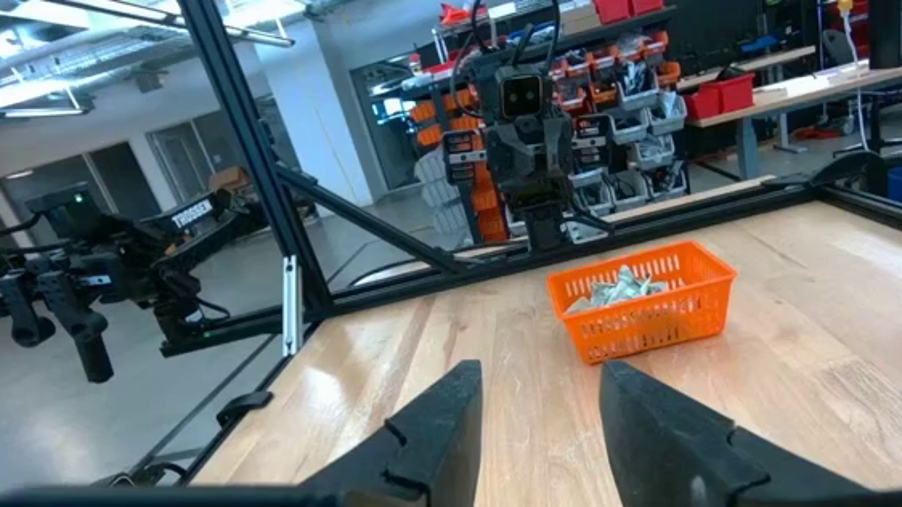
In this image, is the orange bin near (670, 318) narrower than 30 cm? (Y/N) Y.
